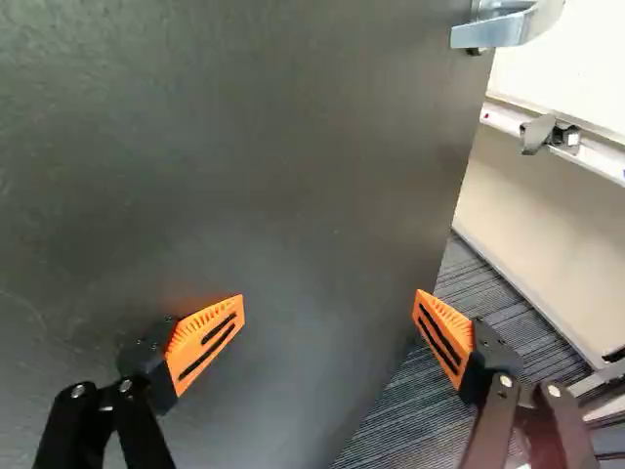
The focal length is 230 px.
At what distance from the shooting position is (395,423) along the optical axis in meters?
0.788

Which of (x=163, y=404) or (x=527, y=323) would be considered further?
(x=527, y=323)

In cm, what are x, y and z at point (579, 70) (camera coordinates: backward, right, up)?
(-48.5, 57.2, 38.4)

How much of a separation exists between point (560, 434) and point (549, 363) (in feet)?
3.610

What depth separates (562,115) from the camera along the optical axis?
1.822ft

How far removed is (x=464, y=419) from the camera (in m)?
0.758

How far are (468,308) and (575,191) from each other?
0.557m

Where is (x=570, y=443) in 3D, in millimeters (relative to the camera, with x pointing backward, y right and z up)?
(-77, 89, -71)

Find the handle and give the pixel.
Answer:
[498, 29]

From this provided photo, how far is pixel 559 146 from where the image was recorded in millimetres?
561

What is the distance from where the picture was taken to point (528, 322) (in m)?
0.916

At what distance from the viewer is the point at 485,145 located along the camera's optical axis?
99.3cm

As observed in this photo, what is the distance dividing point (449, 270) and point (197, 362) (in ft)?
4.044

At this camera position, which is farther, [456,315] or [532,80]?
[532,80]

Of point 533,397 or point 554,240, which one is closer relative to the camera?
point 533,397

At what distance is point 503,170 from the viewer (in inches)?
37.21

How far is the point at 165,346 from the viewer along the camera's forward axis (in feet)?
0.396

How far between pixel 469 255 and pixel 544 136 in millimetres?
729
